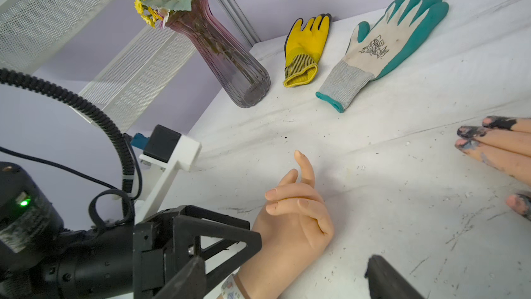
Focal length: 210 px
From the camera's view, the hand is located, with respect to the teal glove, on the left.
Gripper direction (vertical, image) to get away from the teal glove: down.
